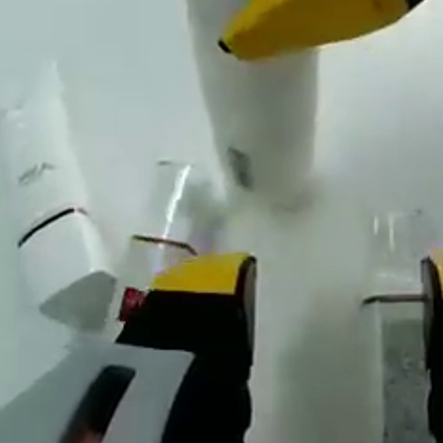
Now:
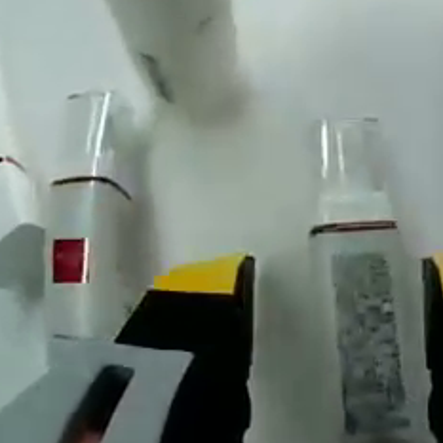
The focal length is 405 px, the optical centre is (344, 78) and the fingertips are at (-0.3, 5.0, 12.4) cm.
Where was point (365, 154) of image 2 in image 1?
[411, 239]
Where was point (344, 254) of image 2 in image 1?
[393, 321]
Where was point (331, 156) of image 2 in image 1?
[383, 240]
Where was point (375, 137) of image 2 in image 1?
[420, 225]
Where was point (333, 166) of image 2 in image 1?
[384, 248]
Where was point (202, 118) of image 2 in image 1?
[280, 211]
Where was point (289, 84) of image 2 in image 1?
[356, 180]
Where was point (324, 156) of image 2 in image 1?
[376, 239]
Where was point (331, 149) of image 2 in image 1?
[383, 234]
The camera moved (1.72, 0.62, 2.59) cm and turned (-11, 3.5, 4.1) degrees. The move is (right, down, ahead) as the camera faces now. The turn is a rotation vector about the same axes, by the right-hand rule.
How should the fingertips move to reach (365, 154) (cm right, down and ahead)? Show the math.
In image 1: (411, 239)
Lens distortion: too large to triangulate
Depth by eye ≈ 15.1 cm
Right of the camera = (x - centre x) × depth / focal length = (365 - 344) × 15.1 / 405 = 0.8 cm
Down from the camera = (y - centre y) × depth / focal length = (154 - 78) × 15.1 / 405 = 2.8 cm
From the fingertips = (right, down, depth) - fingertips = (0.8, 2.8, 15.1) - (-0.3, 5.0, 12.4) = (1.1, -2.2, 2.7) cm
Would the fingertips close on that exact spot? no
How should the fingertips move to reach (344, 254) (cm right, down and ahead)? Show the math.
In image 1: (393, 321)
Lens distortion: too large to triangulate
Depth by eye ≈ 10.8 cm
Right of the camera ≈ 0.0 cm
Down from the camera ≈ 5.0 cm
From the fingertips = (right, down, depth) - fingertips = (0.0, 5.0, 10.8) - (-0.3, 5.0, 12.4) = (0.3, 0.0, -1.6) cm
Would the fingertips close on that exact spot? yes
